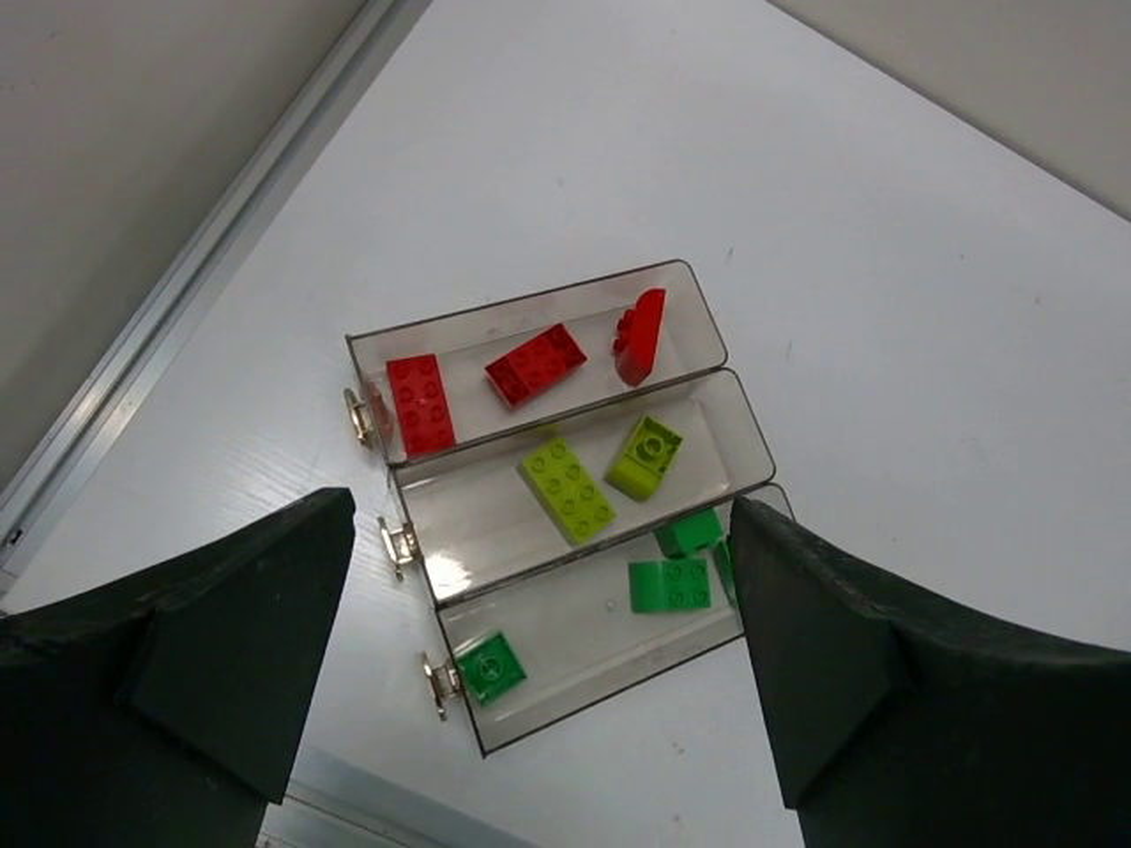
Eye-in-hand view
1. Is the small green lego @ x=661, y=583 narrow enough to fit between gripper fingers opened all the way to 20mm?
no
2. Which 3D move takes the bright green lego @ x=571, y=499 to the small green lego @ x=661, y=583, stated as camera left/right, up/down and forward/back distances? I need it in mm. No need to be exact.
right by 57; down by 54; forward by 3
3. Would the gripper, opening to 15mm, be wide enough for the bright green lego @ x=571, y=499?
no
